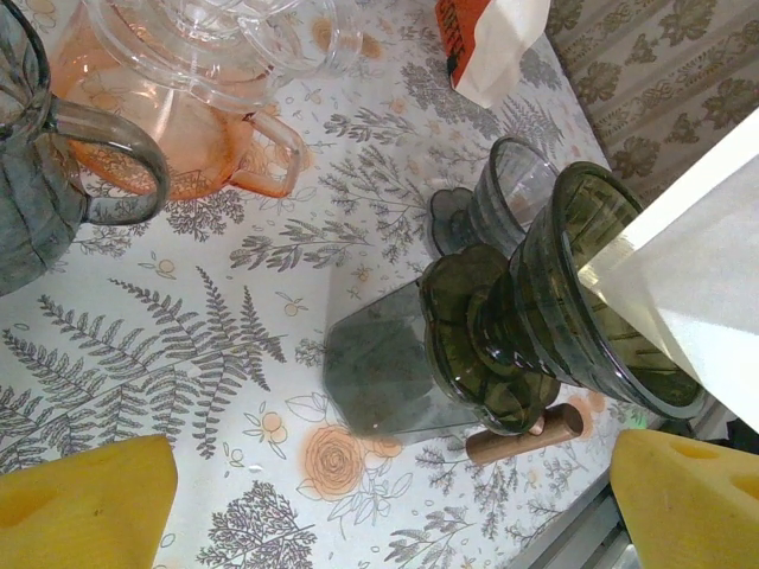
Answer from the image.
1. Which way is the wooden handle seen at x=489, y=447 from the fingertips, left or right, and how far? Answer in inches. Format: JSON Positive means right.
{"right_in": 2.6}
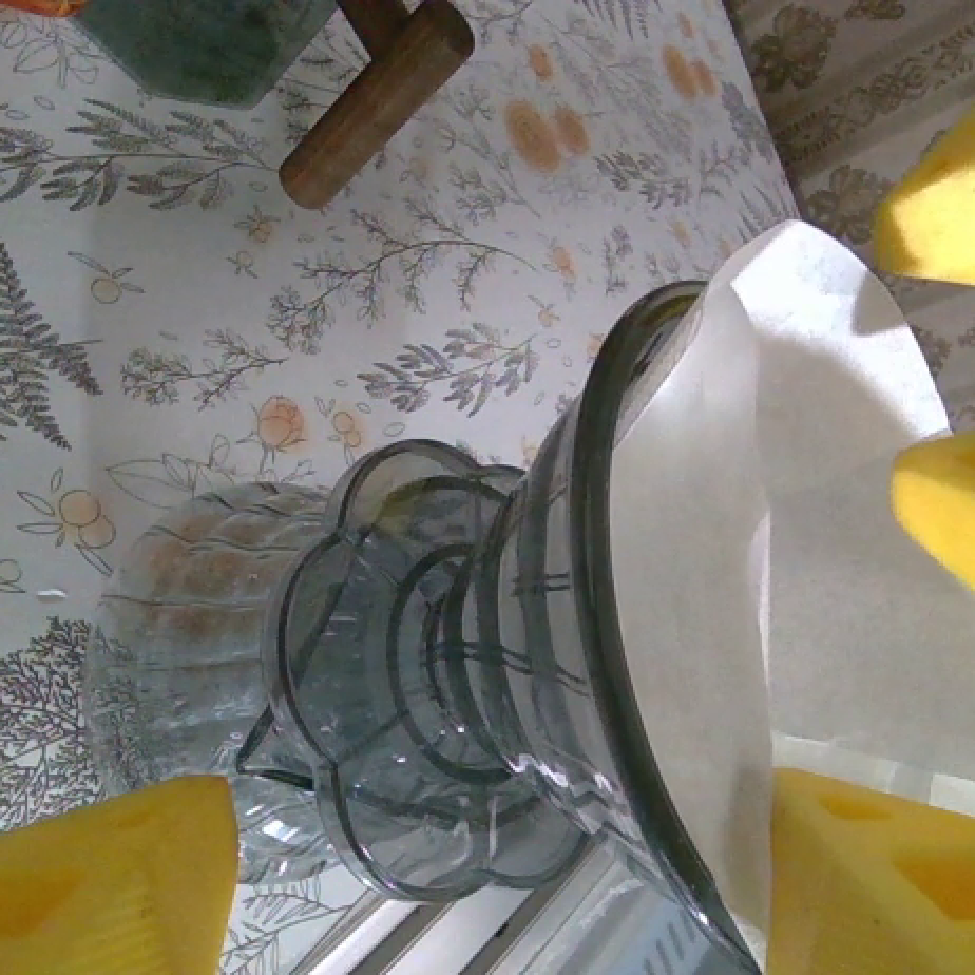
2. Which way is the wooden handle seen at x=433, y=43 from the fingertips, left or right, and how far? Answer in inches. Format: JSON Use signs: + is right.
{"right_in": -0.5}
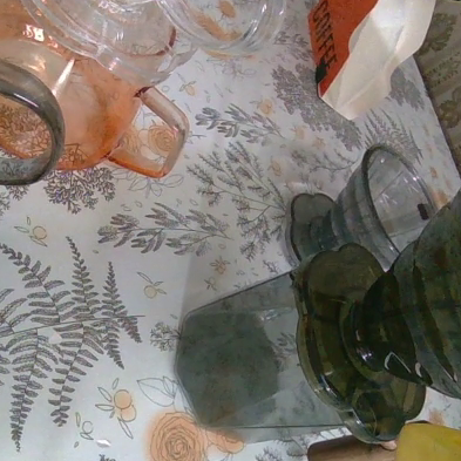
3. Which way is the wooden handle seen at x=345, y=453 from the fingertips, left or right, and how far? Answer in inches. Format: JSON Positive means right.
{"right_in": 4.0}
